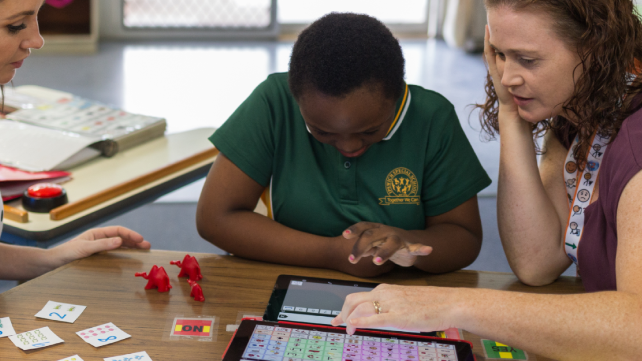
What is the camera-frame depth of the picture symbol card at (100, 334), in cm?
114.3
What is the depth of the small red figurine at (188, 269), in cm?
133.8
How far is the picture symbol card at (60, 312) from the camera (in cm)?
121.1
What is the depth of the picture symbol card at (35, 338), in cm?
112.3
